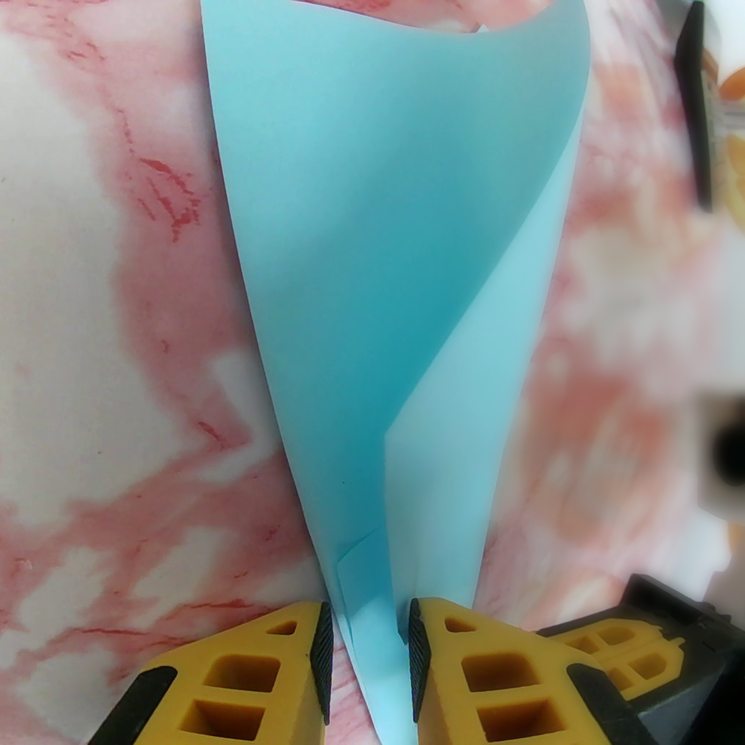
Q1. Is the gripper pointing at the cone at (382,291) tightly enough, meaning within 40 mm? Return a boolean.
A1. false

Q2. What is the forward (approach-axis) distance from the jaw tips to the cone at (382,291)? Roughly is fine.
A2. 26 mm

